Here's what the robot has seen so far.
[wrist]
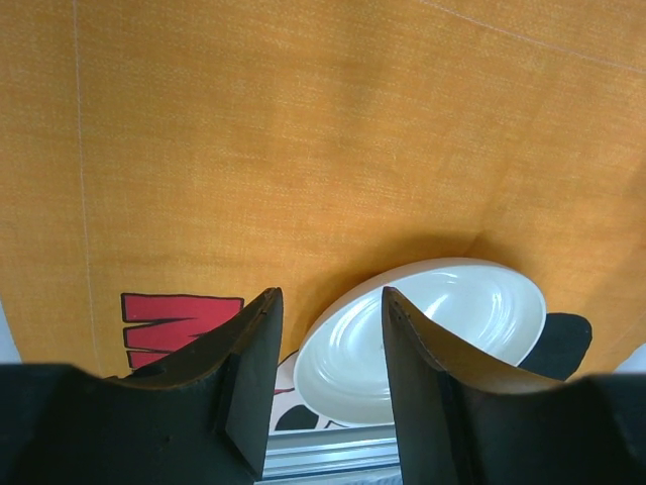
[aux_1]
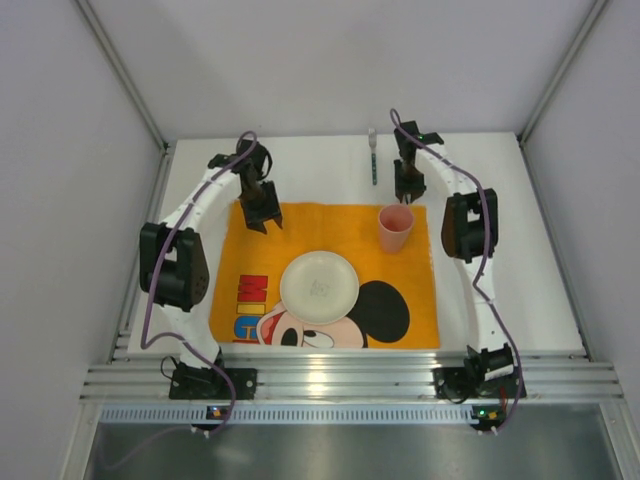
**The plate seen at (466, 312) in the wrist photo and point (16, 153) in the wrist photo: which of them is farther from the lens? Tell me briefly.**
The plate seen at (466, 312) in the wrist photo.

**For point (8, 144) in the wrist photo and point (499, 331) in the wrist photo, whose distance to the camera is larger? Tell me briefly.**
Point (499, 331) in the wrist photo.

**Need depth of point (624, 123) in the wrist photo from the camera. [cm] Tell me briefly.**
About 23.3 cm.

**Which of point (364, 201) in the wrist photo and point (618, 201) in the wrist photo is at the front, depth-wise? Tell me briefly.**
point (364, 201) in the wrist photo

